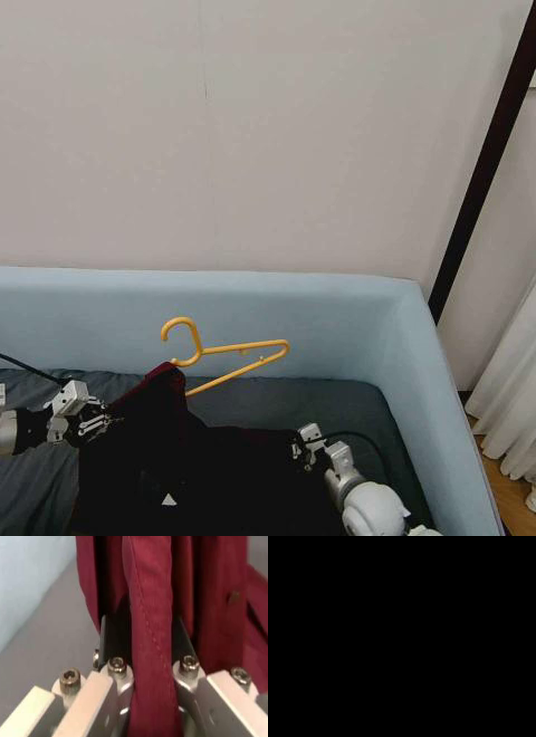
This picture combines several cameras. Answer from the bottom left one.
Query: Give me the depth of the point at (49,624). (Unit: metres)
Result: 0.643
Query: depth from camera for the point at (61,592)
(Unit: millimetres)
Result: 697
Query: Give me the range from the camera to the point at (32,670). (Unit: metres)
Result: 0.577
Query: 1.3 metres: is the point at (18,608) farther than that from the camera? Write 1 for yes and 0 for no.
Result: 0
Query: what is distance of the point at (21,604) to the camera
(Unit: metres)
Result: 0.642
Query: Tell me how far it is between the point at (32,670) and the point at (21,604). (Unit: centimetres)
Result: 16.2
